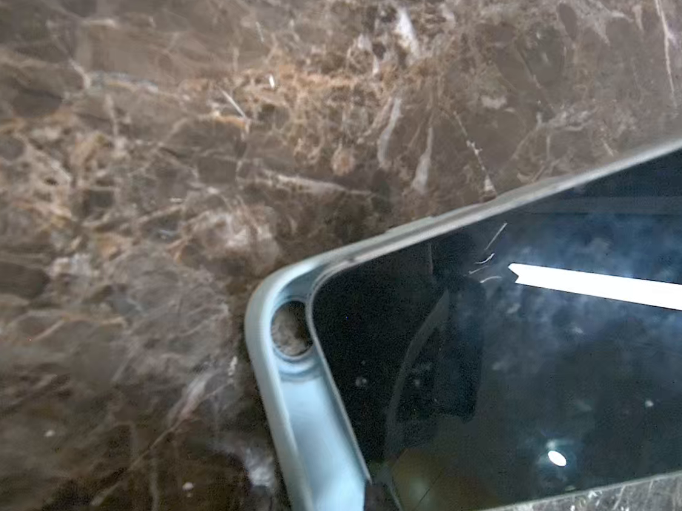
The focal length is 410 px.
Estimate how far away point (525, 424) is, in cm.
9.4
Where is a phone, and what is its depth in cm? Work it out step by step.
Location: (644, 319)
Endpoints: (567, 178), (650, 477)
Apparent size = √((650 - 567)² + (477 - 178)²) = 310 px
True size ≈ 6.7 cm
Distance from the camera = focal length × true size / apparent size = 410 × 6.7 / 310 = 8.9 cm
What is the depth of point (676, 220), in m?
0.081
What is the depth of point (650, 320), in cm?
8.5
